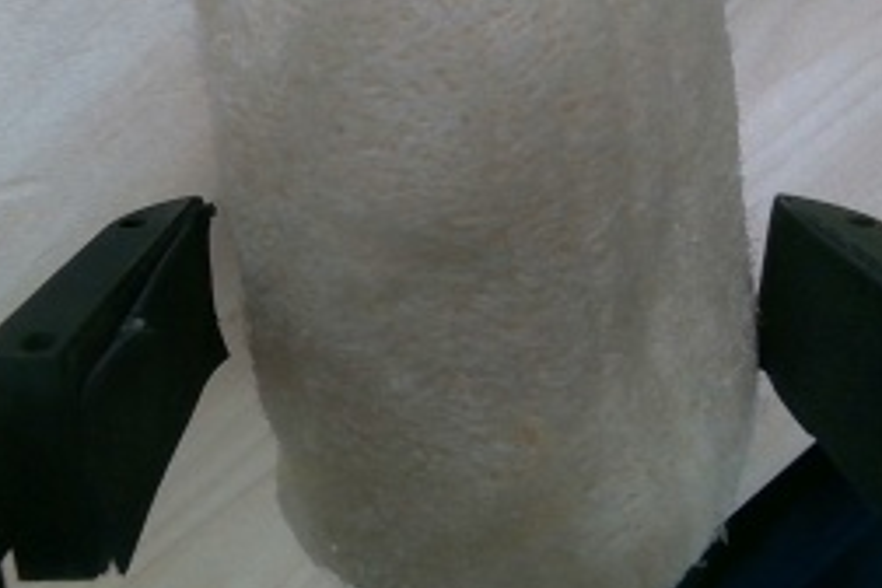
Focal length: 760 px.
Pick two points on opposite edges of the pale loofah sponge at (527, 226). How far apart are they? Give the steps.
Actual span ~ 4.9 cm
Opposite edges: (243, 262), (739, 200)
Span in pixels = sqrt((739 - 243)**2 + (262 - 200)**2) = 500 px
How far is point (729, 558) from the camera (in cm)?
23.6
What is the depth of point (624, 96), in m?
0.066
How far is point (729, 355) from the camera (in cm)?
7.8
